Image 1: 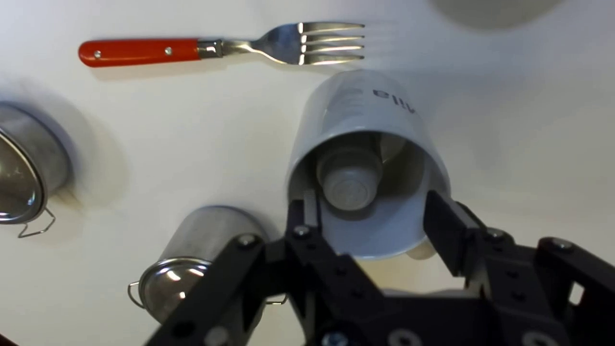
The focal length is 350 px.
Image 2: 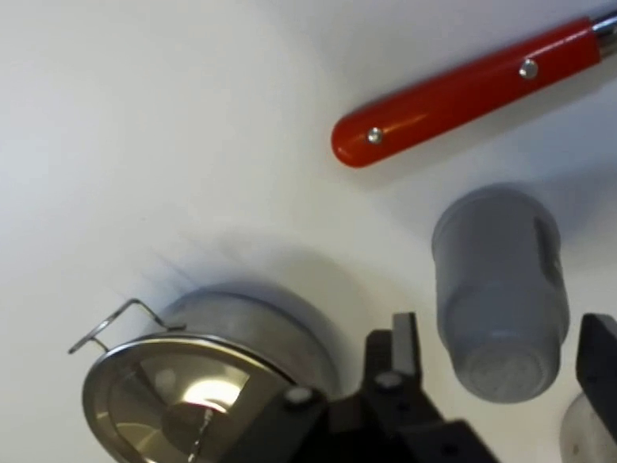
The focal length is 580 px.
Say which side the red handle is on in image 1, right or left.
Left.

